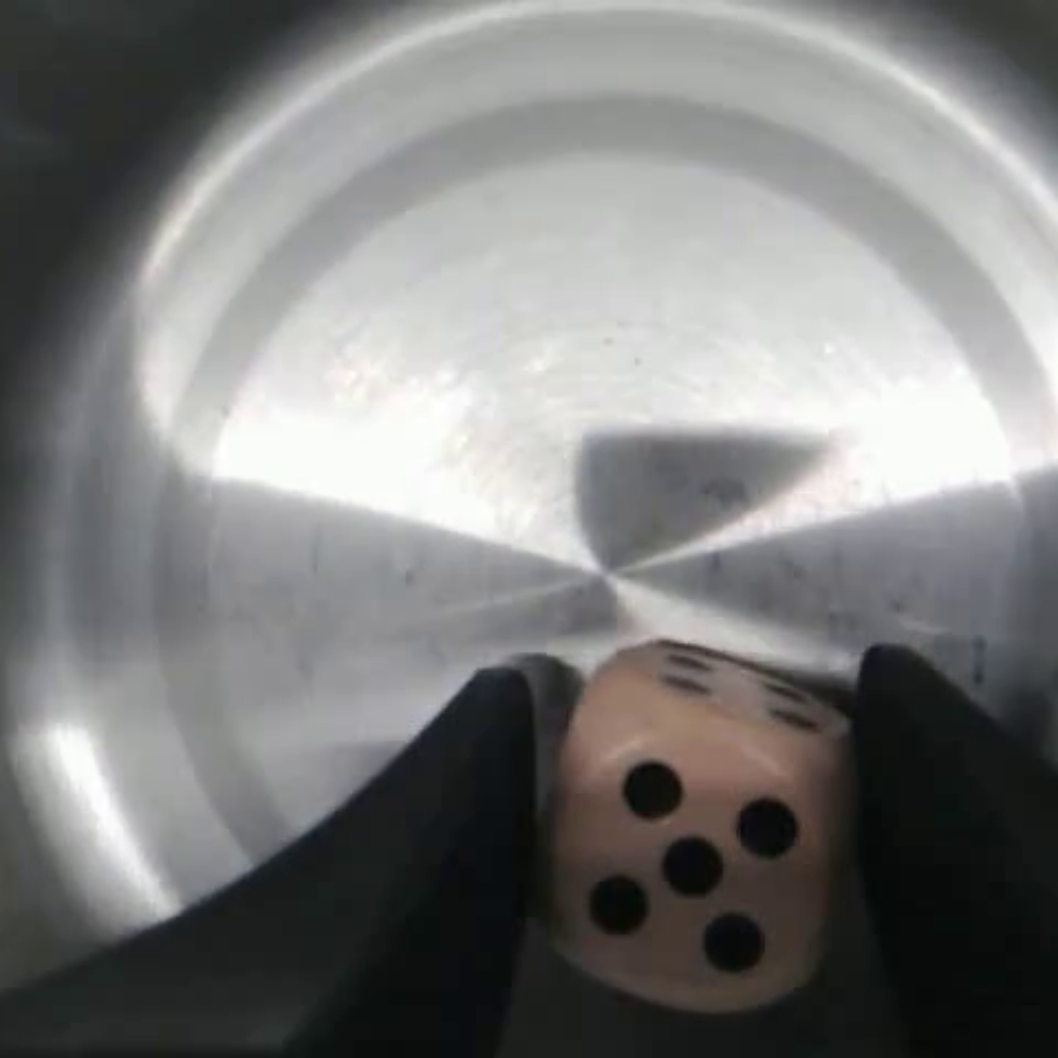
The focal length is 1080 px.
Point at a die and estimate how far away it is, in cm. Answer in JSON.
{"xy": [693, 838], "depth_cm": 10.2}
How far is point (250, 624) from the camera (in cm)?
13.7
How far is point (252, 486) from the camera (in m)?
0.136
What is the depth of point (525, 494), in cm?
13.4
